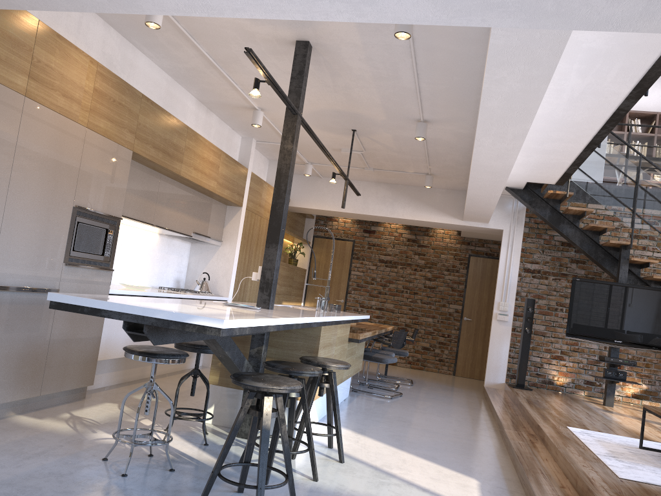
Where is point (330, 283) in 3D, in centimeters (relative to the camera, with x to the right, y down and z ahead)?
(1, 48, 1048)

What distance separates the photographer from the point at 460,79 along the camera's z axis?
444cm

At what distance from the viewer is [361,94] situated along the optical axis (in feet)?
16.7

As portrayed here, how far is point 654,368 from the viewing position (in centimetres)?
769

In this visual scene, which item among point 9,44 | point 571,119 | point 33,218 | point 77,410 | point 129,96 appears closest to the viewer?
point 9,44

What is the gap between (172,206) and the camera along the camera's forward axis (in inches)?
227

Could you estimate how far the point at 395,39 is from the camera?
155 inches

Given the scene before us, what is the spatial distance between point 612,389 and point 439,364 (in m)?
3.33

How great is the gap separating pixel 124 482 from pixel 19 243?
165cm

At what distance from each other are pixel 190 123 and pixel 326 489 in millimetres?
3990

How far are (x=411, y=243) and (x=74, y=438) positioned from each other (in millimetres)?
7571

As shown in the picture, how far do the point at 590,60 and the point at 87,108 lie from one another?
346 centimetres

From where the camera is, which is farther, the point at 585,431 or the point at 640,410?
the point at 640,410

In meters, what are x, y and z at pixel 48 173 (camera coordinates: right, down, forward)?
(-1.83, -0.54, 3.71)

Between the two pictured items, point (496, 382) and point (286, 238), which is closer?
point (496, 382)

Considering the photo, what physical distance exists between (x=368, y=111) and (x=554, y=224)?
3.55m

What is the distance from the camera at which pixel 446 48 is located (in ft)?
13.0

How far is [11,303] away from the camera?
3.54 m

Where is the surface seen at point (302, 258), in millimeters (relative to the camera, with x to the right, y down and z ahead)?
(-516, 34, 10526)

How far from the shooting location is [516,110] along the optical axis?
12.2 ft

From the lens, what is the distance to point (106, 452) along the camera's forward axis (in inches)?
129

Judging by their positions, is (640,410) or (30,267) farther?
(640,410)

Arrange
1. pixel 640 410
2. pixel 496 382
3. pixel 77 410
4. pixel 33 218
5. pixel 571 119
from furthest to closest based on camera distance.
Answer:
pixel 496 382, pixel 640 410, pixel 571 119, pixel 77 410, pixel 33 218
